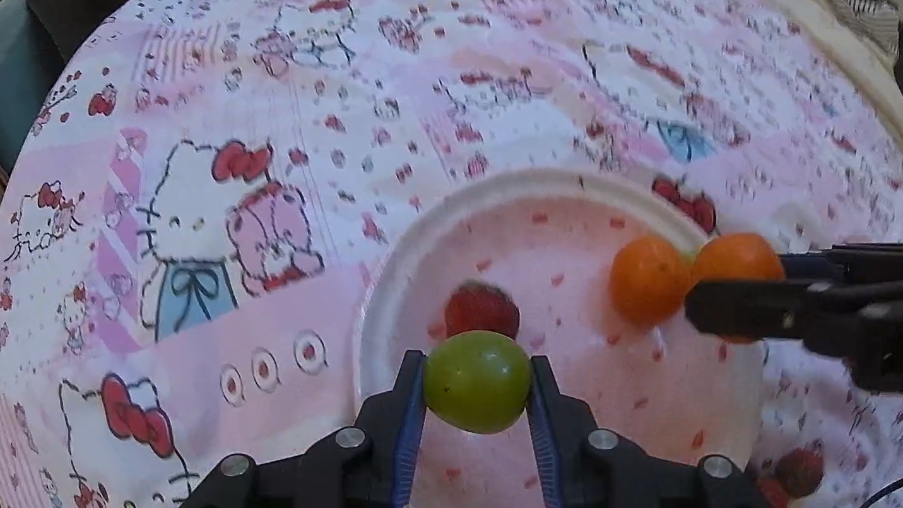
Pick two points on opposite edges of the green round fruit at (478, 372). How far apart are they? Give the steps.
Real size ≈ 2.9 cm
Edge pixels: (464, 429), (488, 332)
Size in the image = sqrt((488 - 464)^2 + (429 - 332)^2) = 100 px
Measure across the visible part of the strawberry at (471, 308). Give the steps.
Real size ≈ 3.1 cm
Edge pixels: (445, 308), (518, 310)
Size in the image = sqrt((518 - 445)^2 + (310 - 308)^2) = 73 px
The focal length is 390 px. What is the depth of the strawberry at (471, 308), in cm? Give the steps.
Distance = focal length * real size / size in the image = 390 * 3.1 / 73 = 16.6 cm
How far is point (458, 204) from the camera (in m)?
0.19
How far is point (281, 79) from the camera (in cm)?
23.3
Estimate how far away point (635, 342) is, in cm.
18.7
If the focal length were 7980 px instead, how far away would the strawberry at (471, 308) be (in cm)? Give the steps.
Distance = focal length * real size / size in the image = 7980 * 3.1 / 73 = 338.9 cm
